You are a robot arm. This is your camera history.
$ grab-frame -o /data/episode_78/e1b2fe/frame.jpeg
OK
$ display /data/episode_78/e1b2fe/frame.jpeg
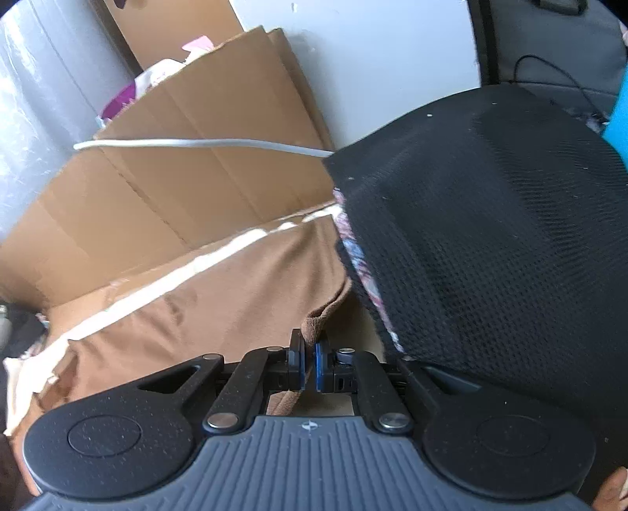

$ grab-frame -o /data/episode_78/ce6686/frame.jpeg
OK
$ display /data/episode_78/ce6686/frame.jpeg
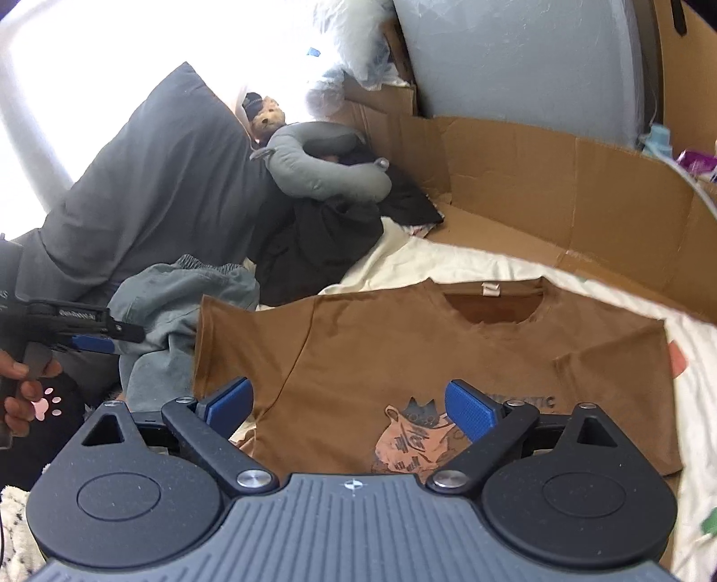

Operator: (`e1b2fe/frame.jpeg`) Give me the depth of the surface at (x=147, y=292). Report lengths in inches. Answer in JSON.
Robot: {"result_in": 13.9}
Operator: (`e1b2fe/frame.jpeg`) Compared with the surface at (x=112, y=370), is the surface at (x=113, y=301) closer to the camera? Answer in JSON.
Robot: {"result": false}
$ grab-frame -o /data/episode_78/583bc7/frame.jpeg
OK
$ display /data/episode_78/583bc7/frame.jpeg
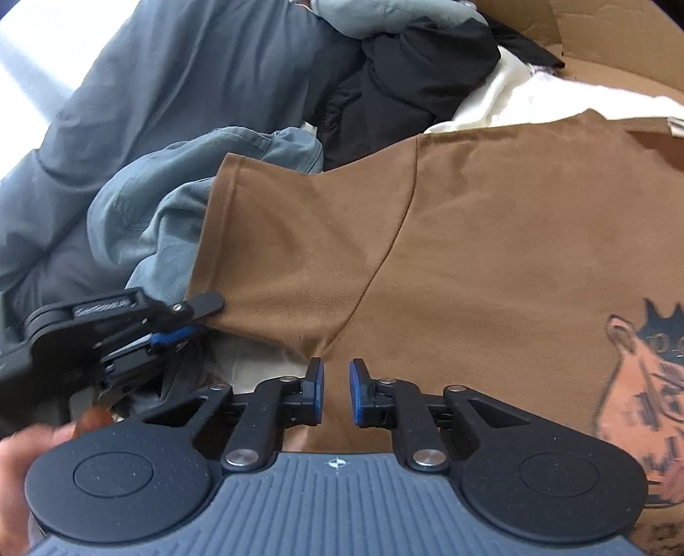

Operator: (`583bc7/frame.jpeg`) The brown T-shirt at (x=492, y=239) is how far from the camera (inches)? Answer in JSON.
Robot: {"result_in": 7.8}
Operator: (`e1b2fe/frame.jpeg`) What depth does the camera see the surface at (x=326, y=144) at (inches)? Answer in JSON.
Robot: {"result_in": 11.1}
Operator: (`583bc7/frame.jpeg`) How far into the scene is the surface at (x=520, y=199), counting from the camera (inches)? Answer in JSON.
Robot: {"result_in": 8.0}
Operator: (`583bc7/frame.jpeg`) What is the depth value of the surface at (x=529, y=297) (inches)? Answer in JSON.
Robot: {"result_in": 6.3}
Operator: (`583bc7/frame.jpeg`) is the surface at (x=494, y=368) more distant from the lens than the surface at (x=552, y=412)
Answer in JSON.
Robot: {"result": true}
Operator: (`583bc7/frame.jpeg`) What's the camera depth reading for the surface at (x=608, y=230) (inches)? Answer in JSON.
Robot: {"result_in": 5.9}
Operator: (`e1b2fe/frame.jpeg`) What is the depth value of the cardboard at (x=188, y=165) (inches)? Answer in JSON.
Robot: {"result_in": 11.4}
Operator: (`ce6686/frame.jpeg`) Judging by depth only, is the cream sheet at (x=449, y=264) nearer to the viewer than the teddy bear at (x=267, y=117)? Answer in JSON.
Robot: {"result": true}
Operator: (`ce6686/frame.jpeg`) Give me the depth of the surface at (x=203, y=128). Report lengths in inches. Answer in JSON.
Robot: {"result_in": 23.0}
